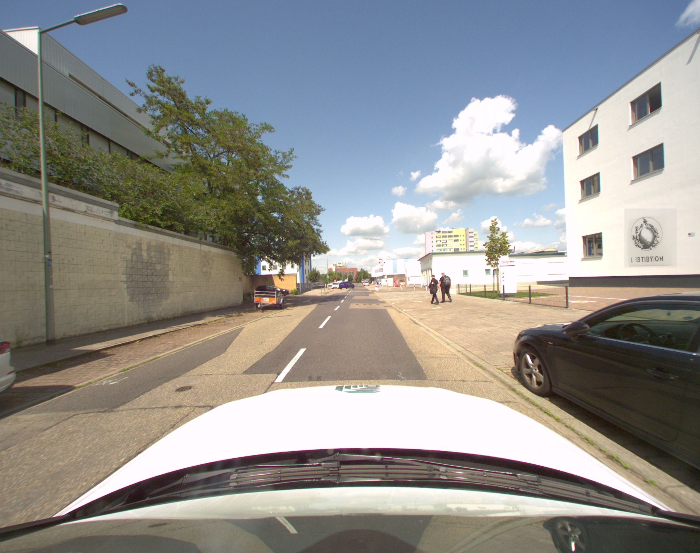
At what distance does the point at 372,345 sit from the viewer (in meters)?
6.49

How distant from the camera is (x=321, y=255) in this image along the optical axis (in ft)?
81.1

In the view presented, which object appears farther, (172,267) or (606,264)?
(606,264)

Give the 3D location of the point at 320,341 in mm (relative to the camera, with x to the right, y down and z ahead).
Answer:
(-755, 1666, 7162)

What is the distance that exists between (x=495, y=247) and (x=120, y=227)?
21995 millimetres

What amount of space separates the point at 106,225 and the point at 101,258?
1167 millimetres

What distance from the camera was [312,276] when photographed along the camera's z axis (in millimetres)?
76941

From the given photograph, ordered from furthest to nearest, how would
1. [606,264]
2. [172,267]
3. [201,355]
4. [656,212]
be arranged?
[606,264], [656,212], [172,267], [201,355]

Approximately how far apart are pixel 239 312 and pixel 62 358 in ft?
33.8

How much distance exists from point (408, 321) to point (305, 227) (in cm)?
1558

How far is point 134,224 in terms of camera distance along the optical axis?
1090 cm

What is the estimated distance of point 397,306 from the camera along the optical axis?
17812 mm

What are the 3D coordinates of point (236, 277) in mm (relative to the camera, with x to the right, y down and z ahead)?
(-7941, 93, 19433)

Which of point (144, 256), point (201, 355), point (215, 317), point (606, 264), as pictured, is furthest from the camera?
point (606, 264)

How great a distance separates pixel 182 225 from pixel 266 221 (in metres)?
5.66

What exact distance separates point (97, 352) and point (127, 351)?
620 millimetres

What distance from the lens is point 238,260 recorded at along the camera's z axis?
19.8 m

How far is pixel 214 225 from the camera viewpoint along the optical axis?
15272 mm

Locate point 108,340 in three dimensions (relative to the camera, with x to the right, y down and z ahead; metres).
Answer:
(-7.13, 1.89, 8.24)

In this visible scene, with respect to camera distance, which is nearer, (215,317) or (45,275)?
(45,275)

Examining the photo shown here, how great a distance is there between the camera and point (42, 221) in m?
7.83

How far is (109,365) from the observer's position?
241 inches

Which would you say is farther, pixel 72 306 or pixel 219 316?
pixel 219 316
